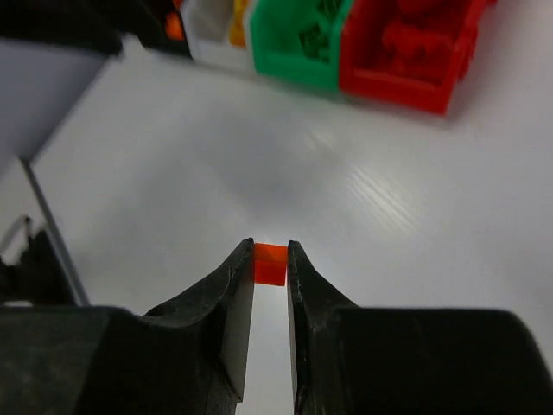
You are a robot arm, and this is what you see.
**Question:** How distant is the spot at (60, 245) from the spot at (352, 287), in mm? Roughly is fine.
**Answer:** 522

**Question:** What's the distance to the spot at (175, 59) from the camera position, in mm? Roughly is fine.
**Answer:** 563

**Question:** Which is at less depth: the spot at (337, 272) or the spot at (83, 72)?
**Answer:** spot at (337, 272)

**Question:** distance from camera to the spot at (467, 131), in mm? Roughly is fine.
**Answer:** 350

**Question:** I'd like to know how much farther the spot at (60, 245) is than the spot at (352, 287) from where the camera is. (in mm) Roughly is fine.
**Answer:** 225

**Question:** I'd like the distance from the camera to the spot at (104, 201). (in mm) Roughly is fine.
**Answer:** 571

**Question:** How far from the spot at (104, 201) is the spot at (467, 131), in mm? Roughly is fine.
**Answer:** 545

